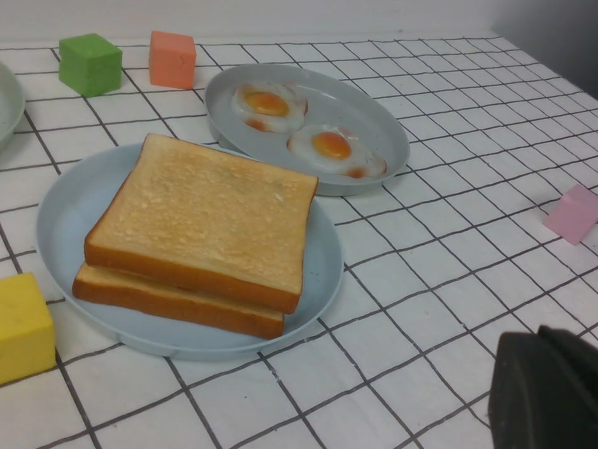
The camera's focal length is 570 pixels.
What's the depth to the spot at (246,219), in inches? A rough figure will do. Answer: About 14 in.
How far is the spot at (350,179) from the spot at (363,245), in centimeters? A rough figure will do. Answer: About 9 cm.
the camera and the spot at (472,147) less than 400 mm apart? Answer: No.
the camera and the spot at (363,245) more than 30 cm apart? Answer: Yes.
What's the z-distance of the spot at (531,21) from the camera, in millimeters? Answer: About 1019 mm.
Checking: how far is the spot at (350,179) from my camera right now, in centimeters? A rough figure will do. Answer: About 53 cm.
